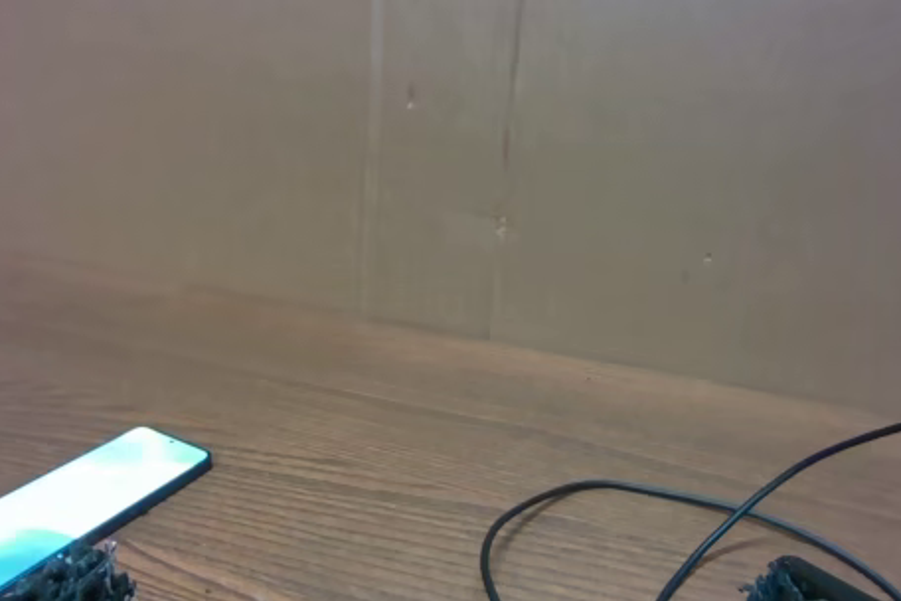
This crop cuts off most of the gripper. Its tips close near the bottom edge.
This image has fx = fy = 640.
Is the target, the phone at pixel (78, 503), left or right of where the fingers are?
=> From what I can see, left.
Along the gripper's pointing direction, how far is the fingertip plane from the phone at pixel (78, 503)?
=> The phone at pixel (78, 503) is 9.5 inches ahead.
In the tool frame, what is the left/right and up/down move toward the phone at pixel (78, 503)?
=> It's 9.0 inches left and 6.8 inches down in the gripper's frame.
